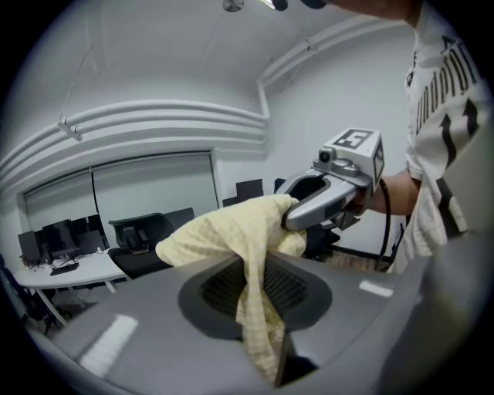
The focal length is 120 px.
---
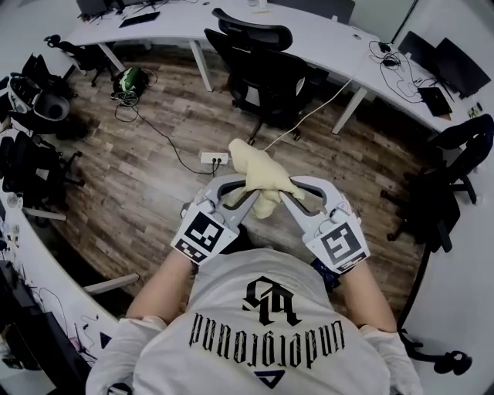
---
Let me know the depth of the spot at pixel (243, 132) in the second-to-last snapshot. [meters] 1.67
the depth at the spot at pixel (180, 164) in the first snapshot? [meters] 1.45
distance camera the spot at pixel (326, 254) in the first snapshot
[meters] 1.37
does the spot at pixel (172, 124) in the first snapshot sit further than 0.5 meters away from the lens Yes
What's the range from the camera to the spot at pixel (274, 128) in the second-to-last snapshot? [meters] 1.83
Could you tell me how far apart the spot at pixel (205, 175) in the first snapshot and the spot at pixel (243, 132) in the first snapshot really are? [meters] 0.90
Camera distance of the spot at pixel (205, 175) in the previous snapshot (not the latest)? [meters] 1.67
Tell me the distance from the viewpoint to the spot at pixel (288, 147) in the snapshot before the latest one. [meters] 1.71
